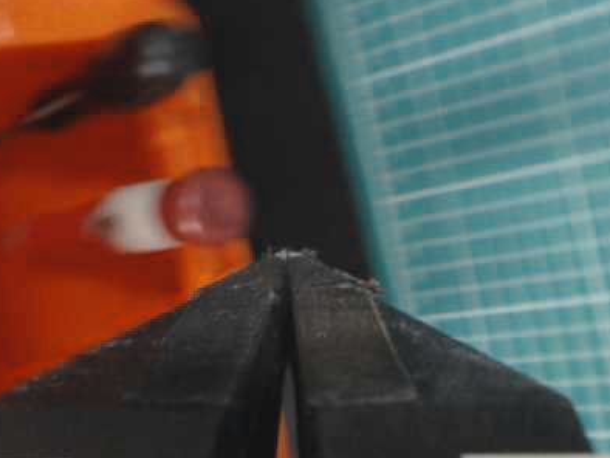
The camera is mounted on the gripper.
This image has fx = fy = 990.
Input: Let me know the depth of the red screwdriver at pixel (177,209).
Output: 229 millimeters
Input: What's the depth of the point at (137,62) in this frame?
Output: 231 millimeters
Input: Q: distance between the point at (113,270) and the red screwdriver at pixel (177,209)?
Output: 84 millimeters
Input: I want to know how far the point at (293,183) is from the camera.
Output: 425 millimeters
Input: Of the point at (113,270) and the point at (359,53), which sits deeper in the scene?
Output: the point at (359,53)
